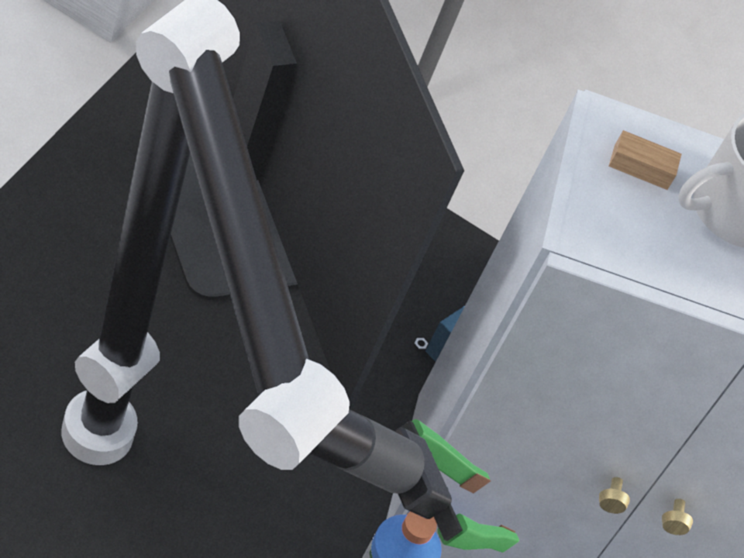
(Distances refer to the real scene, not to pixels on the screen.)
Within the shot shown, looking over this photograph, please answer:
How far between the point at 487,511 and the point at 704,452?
24.3 cm

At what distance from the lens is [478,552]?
1880 millimetres

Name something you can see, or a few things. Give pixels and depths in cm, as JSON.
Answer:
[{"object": "block", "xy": [645, 160], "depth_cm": 159.0}, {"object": "monitor", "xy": [332, 167], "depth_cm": 184.1}]

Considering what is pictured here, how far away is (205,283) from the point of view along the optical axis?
6.691 feet

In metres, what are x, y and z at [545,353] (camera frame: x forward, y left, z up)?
(1.614, -0.144, -0.062)

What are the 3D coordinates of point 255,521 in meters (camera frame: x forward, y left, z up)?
(1.904, 0.115, -0.238)

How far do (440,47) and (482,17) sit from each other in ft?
0.978

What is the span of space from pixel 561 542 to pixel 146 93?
2.362 ft

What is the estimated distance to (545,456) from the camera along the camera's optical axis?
1729 millimetres

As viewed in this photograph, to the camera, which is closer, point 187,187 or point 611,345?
point 611,345

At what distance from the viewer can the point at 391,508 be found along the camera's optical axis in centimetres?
192.7

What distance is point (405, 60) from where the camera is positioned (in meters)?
1.656

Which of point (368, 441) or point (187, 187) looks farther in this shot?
point (187, 187)

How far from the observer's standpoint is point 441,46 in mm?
3023

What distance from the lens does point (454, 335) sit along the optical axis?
75.17 inches

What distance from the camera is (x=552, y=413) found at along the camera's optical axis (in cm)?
167.7

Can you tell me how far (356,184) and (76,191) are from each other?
1.369ft

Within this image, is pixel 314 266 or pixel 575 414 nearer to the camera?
pixel 575 414
